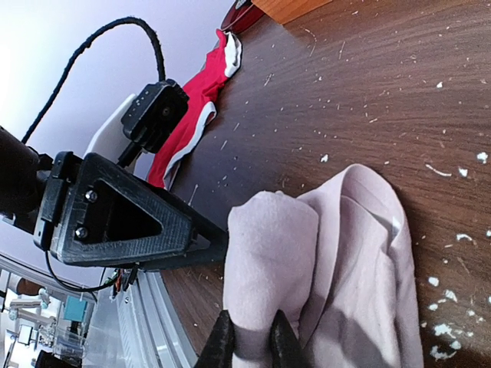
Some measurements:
Q: from the fingertips, is the cloth seen at (324, 256) under 20 millimetres away
A: no
